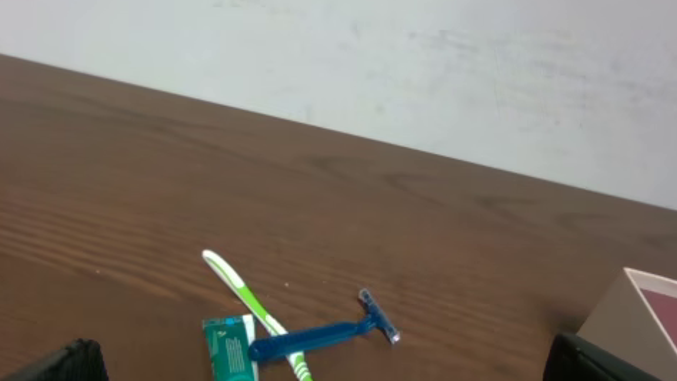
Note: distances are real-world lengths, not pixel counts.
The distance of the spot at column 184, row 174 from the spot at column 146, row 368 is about 22.7 centimeters.
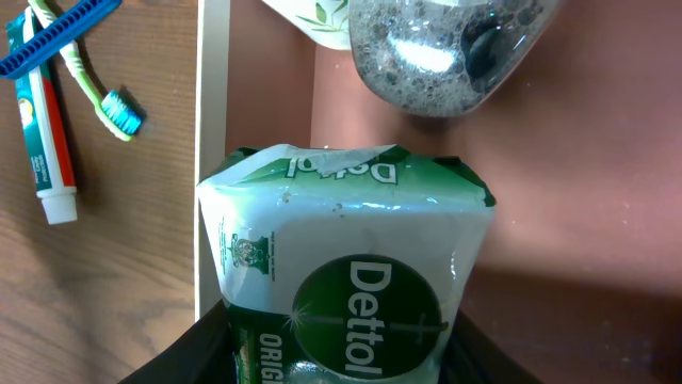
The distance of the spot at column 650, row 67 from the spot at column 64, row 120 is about 33.8 centimeters.
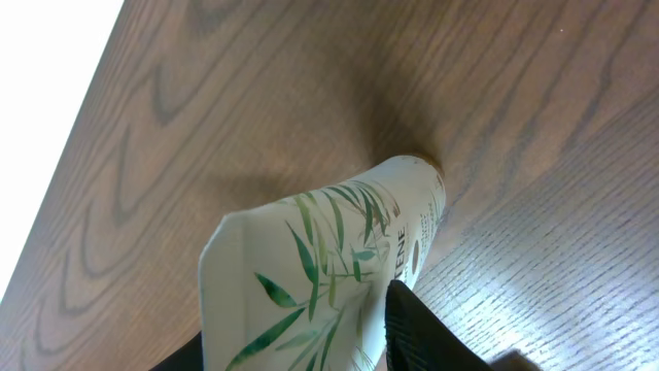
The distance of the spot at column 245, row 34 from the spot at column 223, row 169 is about 11.6 centimeters.
